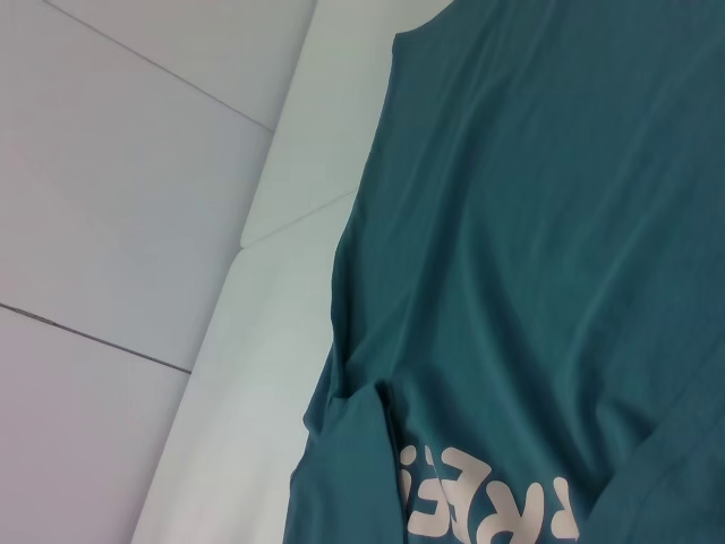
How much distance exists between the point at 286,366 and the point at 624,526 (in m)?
0.43

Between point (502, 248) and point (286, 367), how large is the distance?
300 mm

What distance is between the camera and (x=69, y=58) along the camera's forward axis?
92.3 cm

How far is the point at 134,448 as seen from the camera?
90.1cm

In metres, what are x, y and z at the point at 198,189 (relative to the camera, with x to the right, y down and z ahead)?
(-0.245, -0.124, 0.993)

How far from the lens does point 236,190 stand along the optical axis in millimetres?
1023

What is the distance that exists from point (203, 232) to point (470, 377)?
2.113 feet

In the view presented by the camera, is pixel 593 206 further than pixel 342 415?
No

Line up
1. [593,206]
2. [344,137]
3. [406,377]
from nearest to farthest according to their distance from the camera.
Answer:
1. [593,206]
2. [406,377]
3. [344,137]

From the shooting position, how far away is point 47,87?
0.90 meters

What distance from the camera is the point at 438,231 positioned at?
0.52 meters

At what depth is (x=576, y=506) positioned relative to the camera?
0.32 m

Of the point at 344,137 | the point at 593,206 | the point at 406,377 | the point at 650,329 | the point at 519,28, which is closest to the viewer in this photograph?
the point at 650,329

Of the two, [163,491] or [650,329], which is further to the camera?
[163,491]

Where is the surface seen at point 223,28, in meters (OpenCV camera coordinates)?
(-0.220, -0.375, 1.049)

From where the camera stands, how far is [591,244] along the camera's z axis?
389mm

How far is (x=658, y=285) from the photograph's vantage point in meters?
0.34

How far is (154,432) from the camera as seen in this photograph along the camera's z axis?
917 mm

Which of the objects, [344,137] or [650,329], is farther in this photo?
[344,137]

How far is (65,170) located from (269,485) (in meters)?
0.53

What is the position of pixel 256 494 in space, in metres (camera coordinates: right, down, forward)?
(-0.102, 0.198, 0.624)

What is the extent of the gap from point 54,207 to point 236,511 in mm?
479

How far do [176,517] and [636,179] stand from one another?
62.4 cm
